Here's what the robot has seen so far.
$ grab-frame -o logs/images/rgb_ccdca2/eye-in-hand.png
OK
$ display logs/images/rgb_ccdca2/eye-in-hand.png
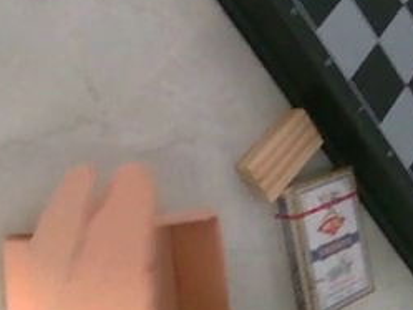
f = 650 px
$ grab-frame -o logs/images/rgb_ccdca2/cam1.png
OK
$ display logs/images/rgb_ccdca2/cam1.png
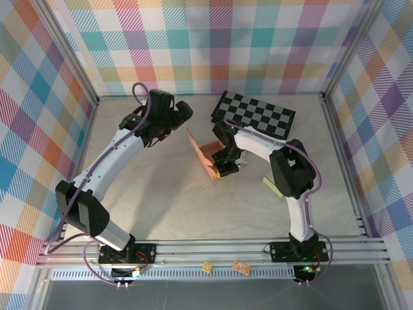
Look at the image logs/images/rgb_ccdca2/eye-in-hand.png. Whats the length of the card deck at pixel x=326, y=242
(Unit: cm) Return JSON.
{"answer_cm": 8.9}
